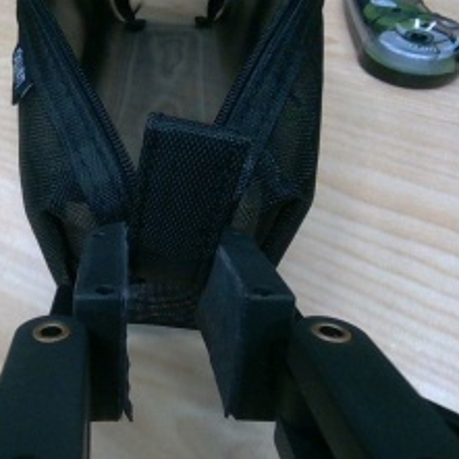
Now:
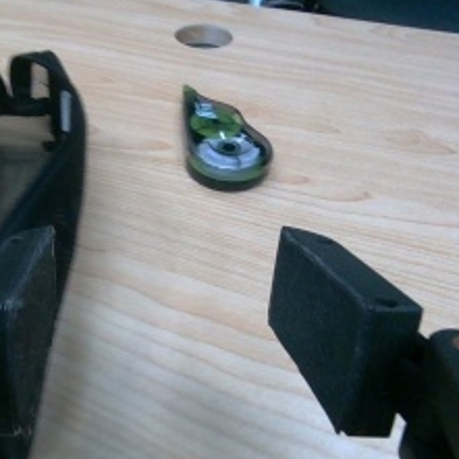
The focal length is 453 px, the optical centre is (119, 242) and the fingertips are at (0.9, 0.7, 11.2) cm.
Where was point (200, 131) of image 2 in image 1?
[379, 21]
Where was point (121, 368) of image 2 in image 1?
[321, 260]
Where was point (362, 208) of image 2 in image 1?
out of view
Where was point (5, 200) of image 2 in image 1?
[173, 76]
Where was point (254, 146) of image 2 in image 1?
[449, 38]
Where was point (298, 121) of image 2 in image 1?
out of view
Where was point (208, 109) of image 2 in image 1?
out of view
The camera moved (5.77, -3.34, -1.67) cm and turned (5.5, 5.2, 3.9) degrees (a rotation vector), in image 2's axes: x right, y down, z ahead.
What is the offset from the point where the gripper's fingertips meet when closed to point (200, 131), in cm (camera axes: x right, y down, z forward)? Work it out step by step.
In image 1: (379, 21)
Lens distortion: small
Without the rotation = (379, 21) rotated by (-5.5, -5.2, -3.9) degrees = (305, 67)
Parallax in x = 305 - 200 = 105 px
Pixels from centre = 305 - 119 = 186 px
Depth = (focal length * move right - pixels from centre * move ahead) / parallax = (453 * 5.77 - 186 * (-1.67)) / 105 = (2613.81 - (-310.62)) / 105 = 2924.43 / 105 = 27.9 cm
Right of the camera = (x - centre x) * depth / focal length = (200 - 119) * 27.9 / 453 = 5.0 cm
Down from the camera = (y - centre y) * depth / focal length = (131 - 242) * 27.9 / 453 = -6.8 cm
From the fingertips = (right, down, depth) - fingertips = (5.0, -6.8, 27.9) - (0.9, 0.7, 11.2) = (4.1, -7.5, 16.7) cm
If I closed now, would that point be between the fingertips? no
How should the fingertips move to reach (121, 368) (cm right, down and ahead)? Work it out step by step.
In image 1: (321, 260)
Lens distortion: small
Without the rotation = (321, 260) rotated by (-5.5, -5.2, -3.9) degrees = (277, 290)
Parallax in x = 277 - 121 = 156 px
Pixels from centre = 277 - 119 = 158 px
Depth = (focal length * move right - pixels from centre * move ahead) / parallax = (453 * 5.77 - 158 * (-1.67)) / 156 = (2613.81 - (-263.86)) / 156 = 2877.67 / 156 = 18.4 cm
Right of the camera = (x - centre x) * depth / focal length = (121 - 119) * 18.4 / 453 = 0.1 cm
Down from the camera = (y - centre y) * depth / focal length = (368 - 242) * 18.4 / 453 = 5.1 cm
From the fingertips = (right, down, depth) - fingertips = (0.1, 5.1, 18.4) - (0.9, 0.7, 11.2) = (-0.8, 4.4, 7.2) cm
If I closed now, would that point be between the fingertips? no
